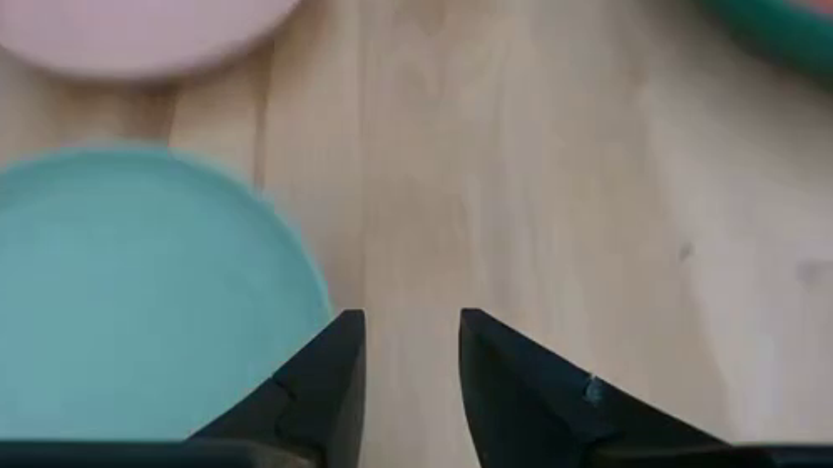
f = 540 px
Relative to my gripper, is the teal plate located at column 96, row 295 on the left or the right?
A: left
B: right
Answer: A
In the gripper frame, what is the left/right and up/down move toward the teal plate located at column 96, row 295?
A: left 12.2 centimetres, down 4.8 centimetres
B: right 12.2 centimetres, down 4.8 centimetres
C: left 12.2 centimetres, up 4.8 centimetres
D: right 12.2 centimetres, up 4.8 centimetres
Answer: A
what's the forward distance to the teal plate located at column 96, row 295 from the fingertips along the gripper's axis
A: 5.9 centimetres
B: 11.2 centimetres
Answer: B
